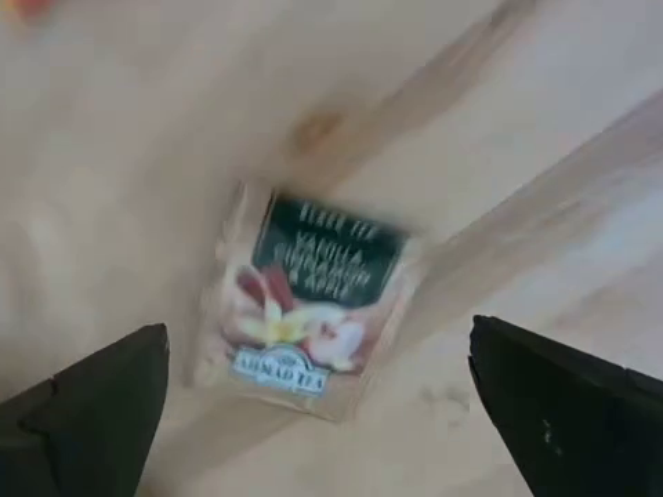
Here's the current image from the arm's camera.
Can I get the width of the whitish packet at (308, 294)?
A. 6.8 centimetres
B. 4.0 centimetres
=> A
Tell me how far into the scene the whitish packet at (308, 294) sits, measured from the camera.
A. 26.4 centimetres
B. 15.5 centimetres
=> B
